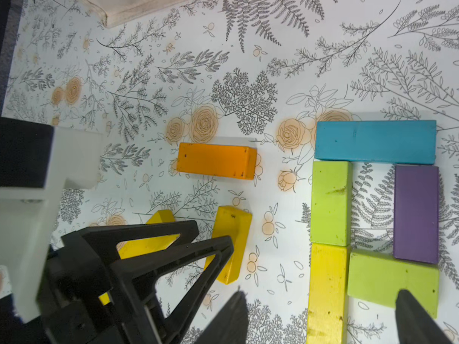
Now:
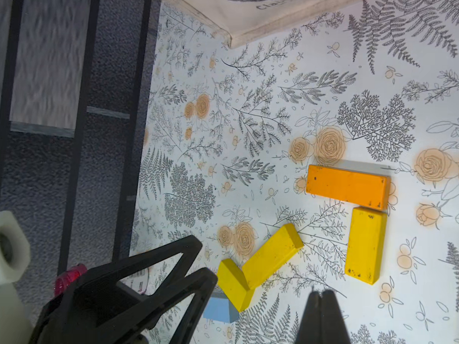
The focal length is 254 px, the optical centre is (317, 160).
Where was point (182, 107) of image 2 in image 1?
[49, 93]
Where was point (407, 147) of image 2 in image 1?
[271, 119]
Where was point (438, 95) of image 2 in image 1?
[295, 70]
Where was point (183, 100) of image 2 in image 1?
[50, 85]
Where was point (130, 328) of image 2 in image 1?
moved
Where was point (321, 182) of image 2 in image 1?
[191, 159]
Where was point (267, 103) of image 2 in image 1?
[144, 84]
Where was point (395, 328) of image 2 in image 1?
[260, 295]
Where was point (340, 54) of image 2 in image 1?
[215, 33]
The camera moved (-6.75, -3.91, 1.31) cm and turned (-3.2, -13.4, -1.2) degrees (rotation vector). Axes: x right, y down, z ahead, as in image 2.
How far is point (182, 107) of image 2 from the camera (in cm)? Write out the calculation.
Match in image 1: (49, 93)
Lens distortion: small
Without the rotation = (49, 93) rotated by (3.2, 13.4, 1.2) degrees = (150, 87)
Parallax in x = 150 - 182 = -32 px
Pixels from centre = 150 - 317 = -167 px
Depth = (focal length * move right - pixels from centre * move ahead) / parallax = (254 * (-6.75) - (-167) * 1.31) / (-32) = (-1714.5 - (-218.77)) / (-32) = -1495.73 / (-32) = 46.7 cm
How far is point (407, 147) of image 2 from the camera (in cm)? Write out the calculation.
Match in image 1: (271, 119)
Lens distortion: small
Without the rotation = (271, 119) rotated by (3.2, 13.4, 1.2) degrees = (332, 105)
Parallax in x = 332 - 407 = -75 px
Pixels from centre = 332 - 317 = 15 px
Depth = (focal length * move right - pixels from centre * move ahead) / parallax = (254 * (-6.75) - 15 * 1.31) / (-75) = (-1714.5 - 19.65) / (-75) = -1734.15 / (-75) = 23.1 cm
